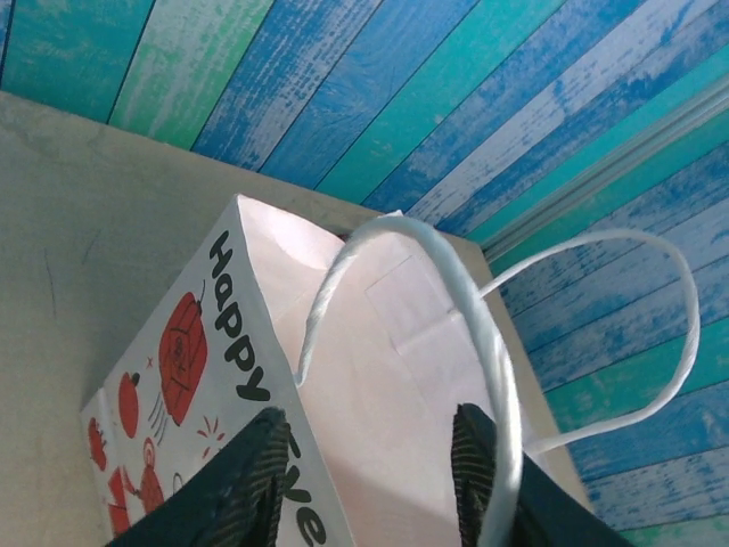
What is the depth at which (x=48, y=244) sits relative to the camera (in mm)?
373

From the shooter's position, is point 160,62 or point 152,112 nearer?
point 160,62

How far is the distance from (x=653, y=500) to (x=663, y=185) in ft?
1.688

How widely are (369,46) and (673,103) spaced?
1.803ft

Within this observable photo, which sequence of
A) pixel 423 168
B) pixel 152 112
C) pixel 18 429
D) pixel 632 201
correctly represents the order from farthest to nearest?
pixel 632 201 → pixel 423 168 → pixel 152 112 → pixel 18 429

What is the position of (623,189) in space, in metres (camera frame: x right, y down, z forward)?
(0.467, -0.153, 0.801)

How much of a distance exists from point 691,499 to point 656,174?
0.519 metres

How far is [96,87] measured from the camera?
18.05 inches

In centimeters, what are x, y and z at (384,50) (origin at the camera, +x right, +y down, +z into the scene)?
(2.1, -25.9, 51.4)

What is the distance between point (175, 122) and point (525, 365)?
2.217 ft

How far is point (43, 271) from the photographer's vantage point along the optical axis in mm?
360

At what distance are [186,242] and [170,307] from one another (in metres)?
0.283

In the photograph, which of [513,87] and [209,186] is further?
[513,87]

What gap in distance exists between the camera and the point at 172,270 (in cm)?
43.7

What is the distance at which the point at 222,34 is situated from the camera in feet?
1.474

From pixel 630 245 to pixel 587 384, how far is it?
258mm

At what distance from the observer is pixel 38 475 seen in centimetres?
29.3

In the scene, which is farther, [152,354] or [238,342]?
[152,354]

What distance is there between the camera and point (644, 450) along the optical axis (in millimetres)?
708

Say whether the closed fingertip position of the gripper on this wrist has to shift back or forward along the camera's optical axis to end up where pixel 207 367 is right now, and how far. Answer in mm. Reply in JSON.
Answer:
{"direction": "forward", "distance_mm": 81}

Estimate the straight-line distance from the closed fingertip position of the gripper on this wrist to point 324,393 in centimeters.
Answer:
19.0

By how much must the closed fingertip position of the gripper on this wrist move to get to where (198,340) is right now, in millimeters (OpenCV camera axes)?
(-70, -6, 87)

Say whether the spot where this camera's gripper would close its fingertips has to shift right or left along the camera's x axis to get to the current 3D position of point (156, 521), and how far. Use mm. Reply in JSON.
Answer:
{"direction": "left", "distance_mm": 27}

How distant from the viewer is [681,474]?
26.25 inches

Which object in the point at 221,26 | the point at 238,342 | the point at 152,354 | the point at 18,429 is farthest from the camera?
the point at 221,26

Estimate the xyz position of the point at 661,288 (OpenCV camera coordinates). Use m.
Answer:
(0.488, 0.024, 0.729)

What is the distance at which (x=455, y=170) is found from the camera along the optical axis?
28.84 inches
